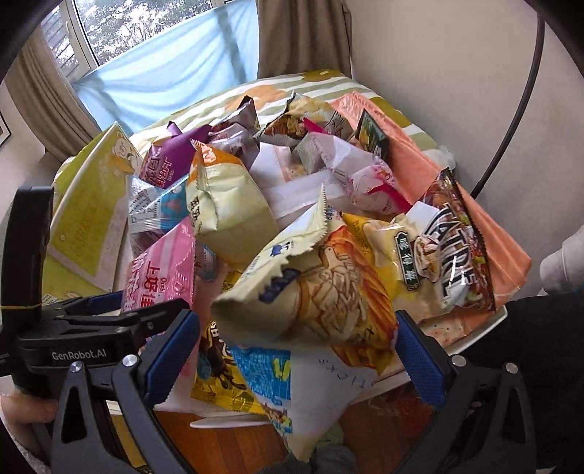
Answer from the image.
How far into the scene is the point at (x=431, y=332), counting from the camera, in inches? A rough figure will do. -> 5 in.
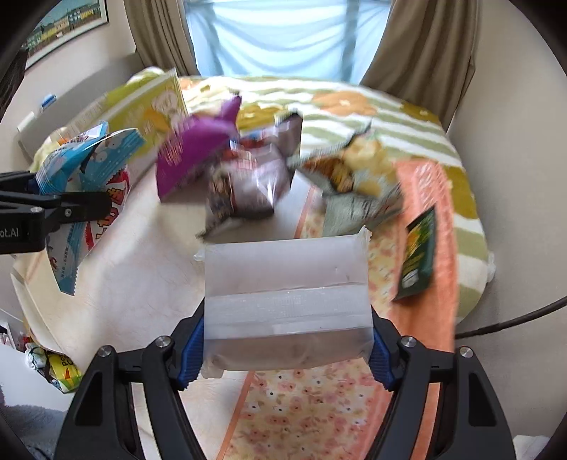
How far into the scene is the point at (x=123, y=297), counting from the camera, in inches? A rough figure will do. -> 6 in.
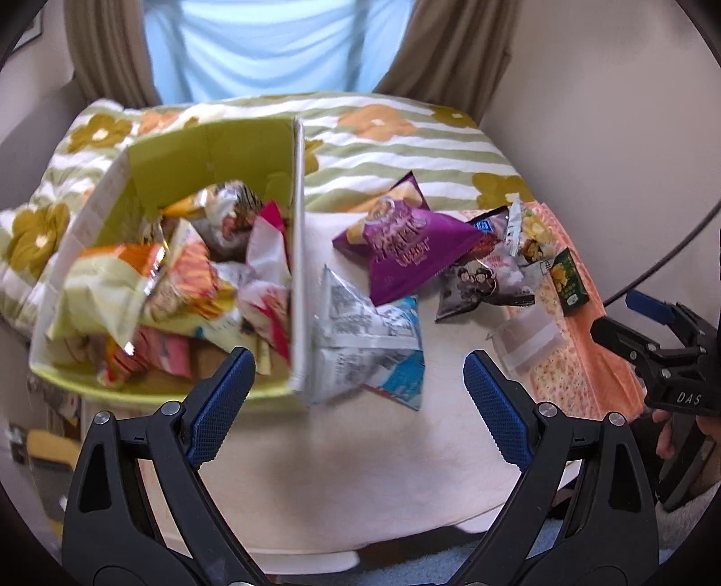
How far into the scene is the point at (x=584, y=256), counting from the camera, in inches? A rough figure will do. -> 25 in.
